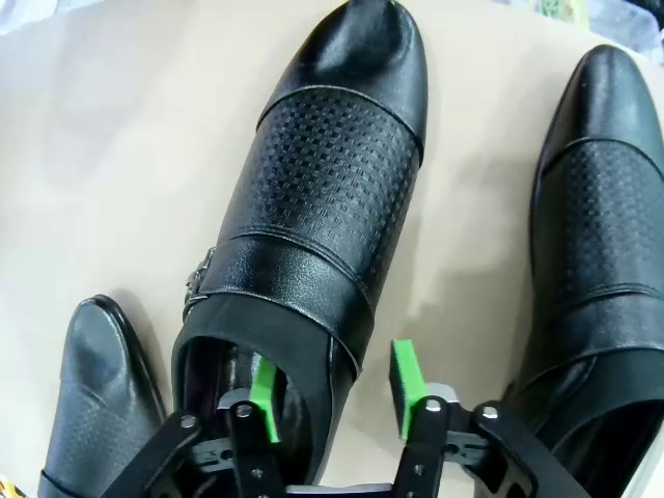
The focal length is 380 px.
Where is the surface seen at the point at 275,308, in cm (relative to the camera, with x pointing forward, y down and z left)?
(12.0, 1.7, 1.8)

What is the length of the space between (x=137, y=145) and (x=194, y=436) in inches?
7.94

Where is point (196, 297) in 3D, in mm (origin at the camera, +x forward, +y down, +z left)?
(127, 14, 47)

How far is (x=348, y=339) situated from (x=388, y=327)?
7.9cm

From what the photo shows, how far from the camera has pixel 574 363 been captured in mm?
112

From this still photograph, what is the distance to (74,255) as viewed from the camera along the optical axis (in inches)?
9.55

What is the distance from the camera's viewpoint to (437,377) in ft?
0.660

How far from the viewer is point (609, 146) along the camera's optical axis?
13.3 centimetres

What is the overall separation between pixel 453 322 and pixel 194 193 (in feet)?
0.549

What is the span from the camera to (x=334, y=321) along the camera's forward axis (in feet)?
0.415

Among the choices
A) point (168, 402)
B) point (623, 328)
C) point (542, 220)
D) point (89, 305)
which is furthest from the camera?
point (168, 402)

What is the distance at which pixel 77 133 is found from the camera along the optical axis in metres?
0.231

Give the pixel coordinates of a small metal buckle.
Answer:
[198,283]

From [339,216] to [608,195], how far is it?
0.375ft

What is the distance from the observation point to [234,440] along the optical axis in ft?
0.286

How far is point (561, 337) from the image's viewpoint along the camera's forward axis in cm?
12.3

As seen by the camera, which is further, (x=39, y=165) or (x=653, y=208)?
(x=39, y=165)

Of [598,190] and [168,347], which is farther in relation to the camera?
[168,347]
